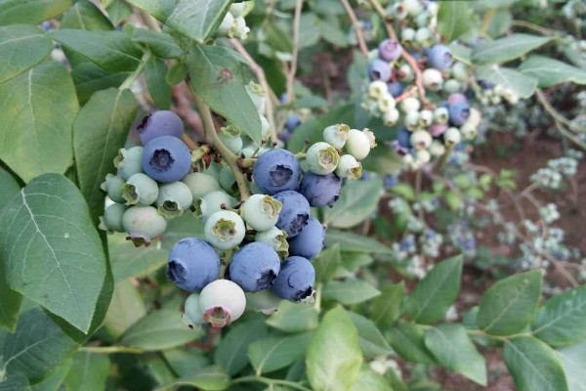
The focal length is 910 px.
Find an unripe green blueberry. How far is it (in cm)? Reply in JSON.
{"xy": [225, 230], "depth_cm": 26.2}
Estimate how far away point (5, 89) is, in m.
0.308
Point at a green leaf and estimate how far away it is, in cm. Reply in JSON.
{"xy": [101, 141], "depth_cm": 29.7}
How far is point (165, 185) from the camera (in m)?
0.276
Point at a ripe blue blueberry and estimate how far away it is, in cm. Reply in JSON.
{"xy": [192, 264], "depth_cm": 25.9}
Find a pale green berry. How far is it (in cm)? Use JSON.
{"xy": [261, 211], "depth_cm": 26.1}
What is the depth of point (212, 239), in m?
0.263
